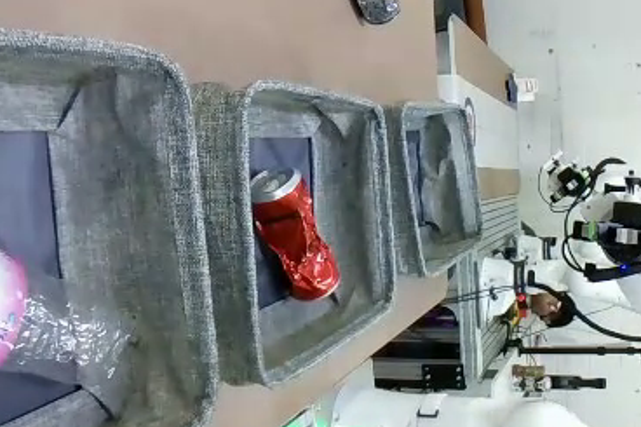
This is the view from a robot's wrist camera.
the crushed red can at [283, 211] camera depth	21.0 inches
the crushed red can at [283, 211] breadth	1.9 inches
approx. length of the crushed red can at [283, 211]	5.0 inches
